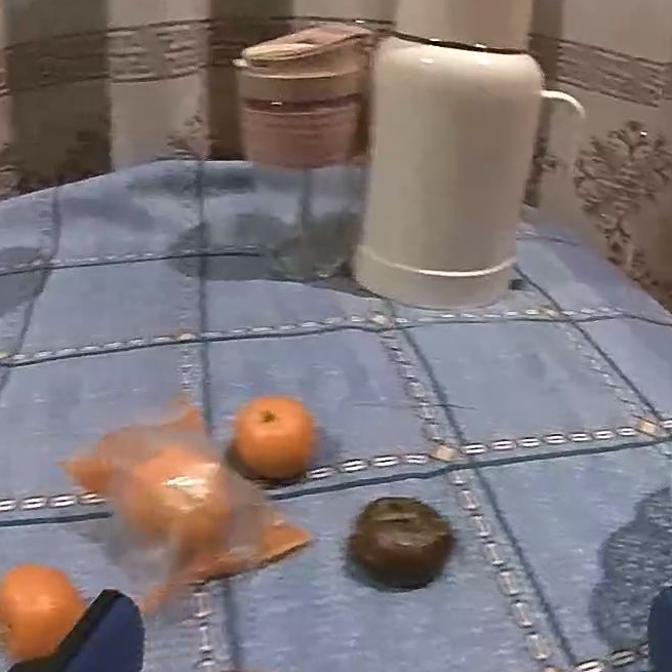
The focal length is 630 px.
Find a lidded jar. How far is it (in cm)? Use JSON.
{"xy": [300, 116], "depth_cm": 37.1}
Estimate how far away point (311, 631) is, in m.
0.24
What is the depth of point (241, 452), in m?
0.29
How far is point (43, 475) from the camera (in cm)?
27.9
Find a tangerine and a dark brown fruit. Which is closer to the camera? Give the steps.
Tangerine: at (274, 436), depth ≈ 28.4 cm
Dark brown fruit: at (402, 544), depth ≈ 25.0 cm
Comparison: 25.0 < 28.4
Answer: dark brown fruit
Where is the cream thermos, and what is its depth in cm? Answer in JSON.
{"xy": [448, 147], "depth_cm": 38.0}
